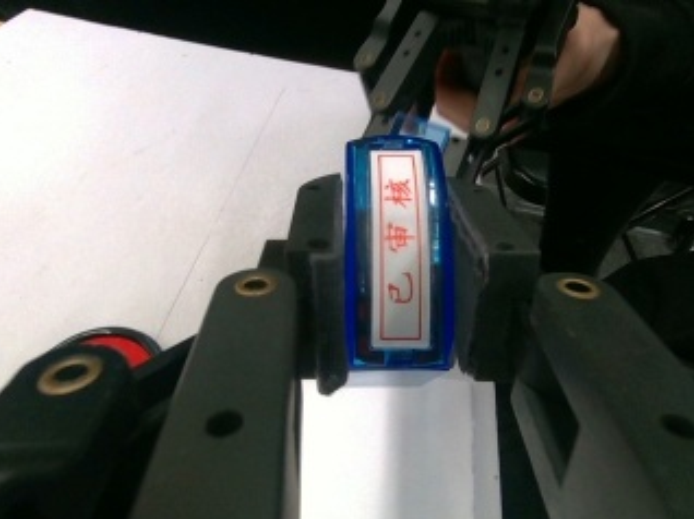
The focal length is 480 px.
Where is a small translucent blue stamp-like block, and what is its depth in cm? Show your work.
Position in the image: (398, 221)
Edge pixels: (399, 136), (399, 367)
Span in pixels = 367 - 136 = 231 px
Real span ~ 5.2 cm
Distance from the camera = focal length * real span / span in pixels = 480 * 5.2 / 231 = 10.8 cm
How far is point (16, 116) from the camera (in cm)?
38.9
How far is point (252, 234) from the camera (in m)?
0.336
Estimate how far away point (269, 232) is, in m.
0.339
